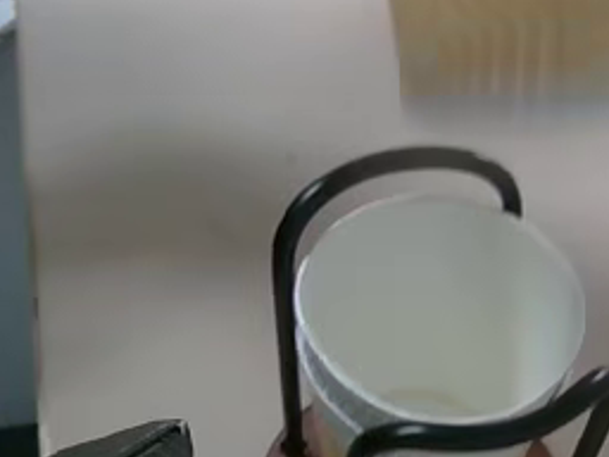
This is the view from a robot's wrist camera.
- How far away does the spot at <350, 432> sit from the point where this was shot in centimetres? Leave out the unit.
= 22.0
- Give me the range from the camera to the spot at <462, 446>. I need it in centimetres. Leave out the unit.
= 19.6
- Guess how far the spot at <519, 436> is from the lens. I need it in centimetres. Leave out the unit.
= 19.5
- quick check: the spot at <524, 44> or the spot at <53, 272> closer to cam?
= spot at <524, 44>
